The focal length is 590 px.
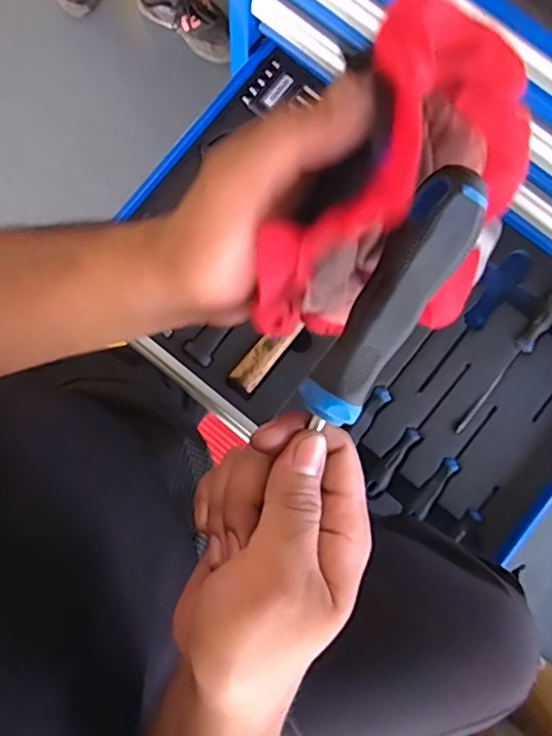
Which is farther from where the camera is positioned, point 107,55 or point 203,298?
point 107,55

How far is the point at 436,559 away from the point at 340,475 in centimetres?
28.5

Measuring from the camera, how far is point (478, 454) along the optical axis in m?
0.699

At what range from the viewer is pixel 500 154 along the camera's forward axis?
241mm

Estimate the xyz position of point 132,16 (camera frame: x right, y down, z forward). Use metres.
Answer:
(-0.401, -0.984, 1.590)

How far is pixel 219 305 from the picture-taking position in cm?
25.5

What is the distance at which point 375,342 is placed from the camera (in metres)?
0.236

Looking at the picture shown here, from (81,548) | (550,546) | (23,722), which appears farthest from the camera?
(550,546)

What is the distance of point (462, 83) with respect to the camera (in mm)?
235

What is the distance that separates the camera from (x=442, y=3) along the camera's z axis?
223 mm

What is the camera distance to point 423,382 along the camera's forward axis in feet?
2.306

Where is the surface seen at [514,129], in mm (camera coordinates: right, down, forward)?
(94, -94, 236)

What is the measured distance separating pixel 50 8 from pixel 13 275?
1.652 metres

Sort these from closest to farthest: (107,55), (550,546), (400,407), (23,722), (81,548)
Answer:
(23,722), (81,548), (400,407), (550,546), (107,55)

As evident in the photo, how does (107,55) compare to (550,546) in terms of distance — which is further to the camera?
(107,55)

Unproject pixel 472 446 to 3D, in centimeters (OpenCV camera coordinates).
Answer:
(22.6, 8.9, 70.0)

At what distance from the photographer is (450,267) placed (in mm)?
233

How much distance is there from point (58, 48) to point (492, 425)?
1592 millimetres

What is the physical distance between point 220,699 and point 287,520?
2.90 inches

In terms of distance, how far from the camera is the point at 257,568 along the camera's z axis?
225 mm

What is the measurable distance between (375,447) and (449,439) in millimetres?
88

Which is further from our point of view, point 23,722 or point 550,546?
point 550,546

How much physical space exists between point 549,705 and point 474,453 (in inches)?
34.90
